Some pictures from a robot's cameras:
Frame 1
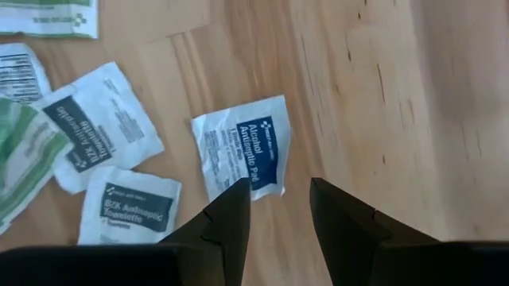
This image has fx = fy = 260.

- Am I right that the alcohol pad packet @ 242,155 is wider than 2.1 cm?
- Yep
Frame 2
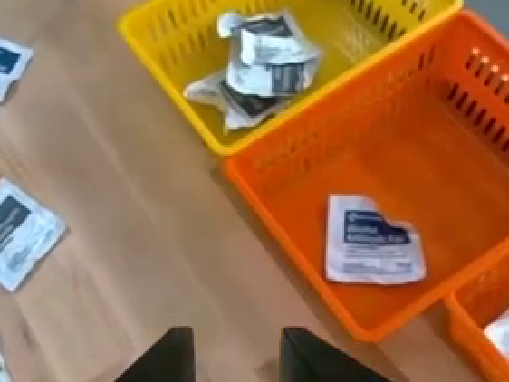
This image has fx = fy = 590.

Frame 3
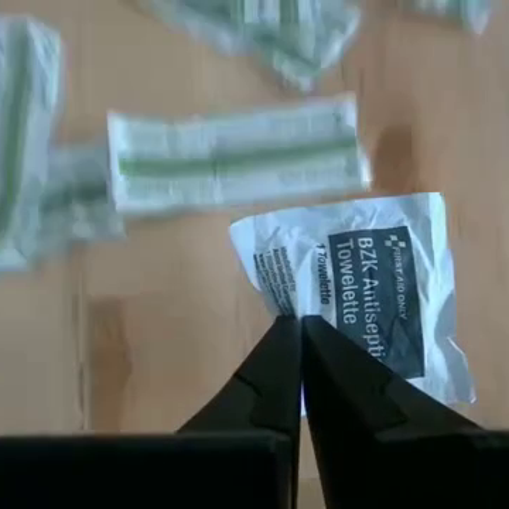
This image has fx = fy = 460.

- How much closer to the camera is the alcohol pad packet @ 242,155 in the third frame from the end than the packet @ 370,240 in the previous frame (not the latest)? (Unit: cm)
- 17.7 cm
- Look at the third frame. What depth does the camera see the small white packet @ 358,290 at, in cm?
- 10.9 cm
